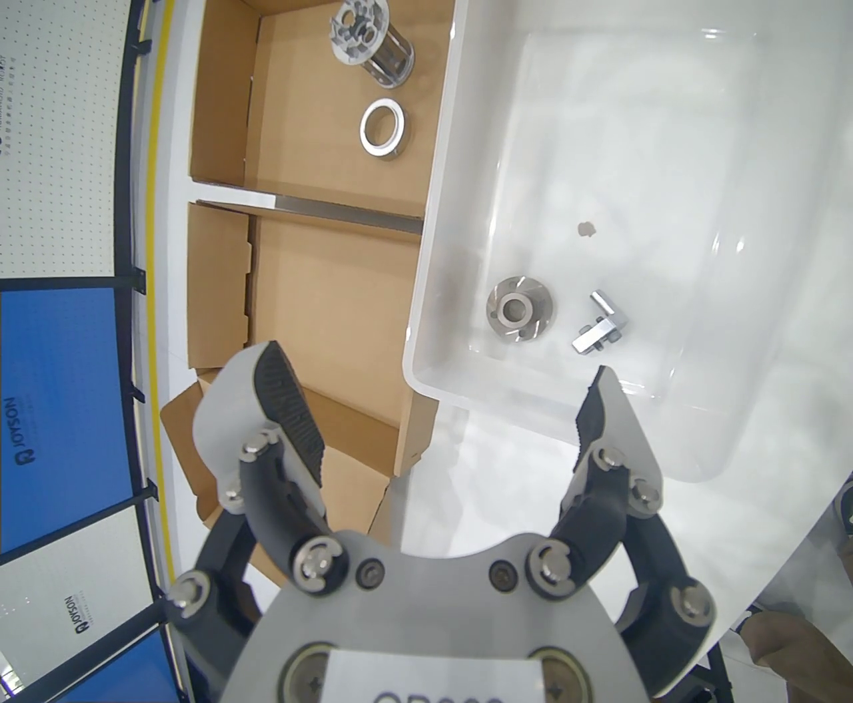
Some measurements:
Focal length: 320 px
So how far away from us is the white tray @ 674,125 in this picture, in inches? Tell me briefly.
The range from the camera to the white tray @ 674,125 is 8.1in.
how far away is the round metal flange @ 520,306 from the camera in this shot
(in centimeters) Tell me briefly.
The camera sees the round metal flange @ 520,306 at a depth of 26.1cm.
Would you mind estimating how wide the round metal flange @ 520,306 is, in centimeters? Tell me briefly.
In reality, the round metal flange @ 520,306 is 5.4cm wide.
